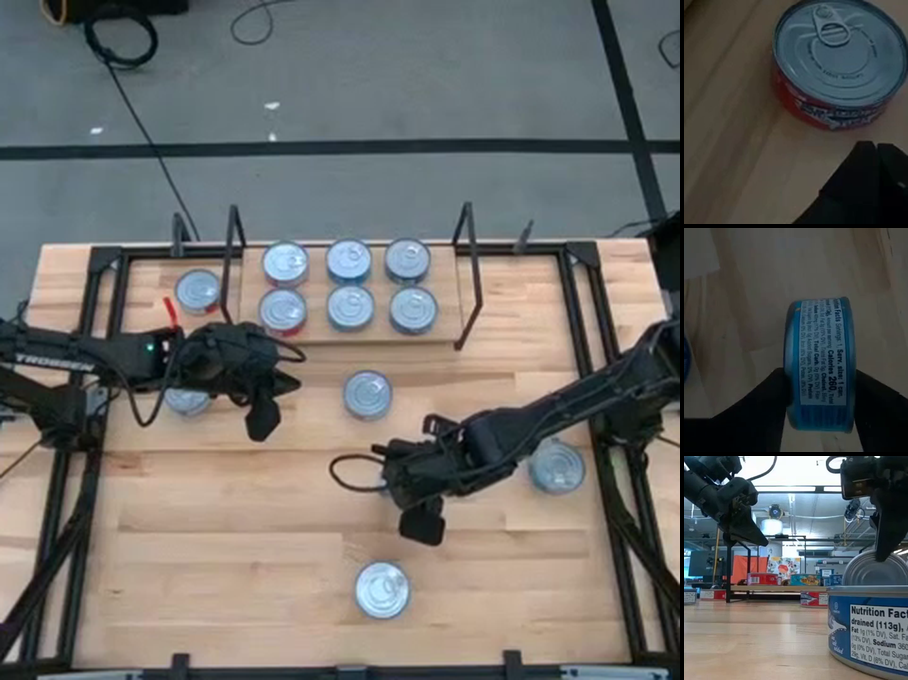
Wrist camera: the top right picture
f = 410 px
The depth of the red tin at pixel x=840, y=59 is 0.244 m.
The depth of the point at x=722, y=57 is 0.272 m.
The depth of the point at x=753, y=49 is 0.277 m.
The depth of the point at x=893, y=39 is 0.255 m.
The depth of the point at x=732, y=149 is 0.241 m.
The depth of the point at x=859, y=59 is 0.246 m.
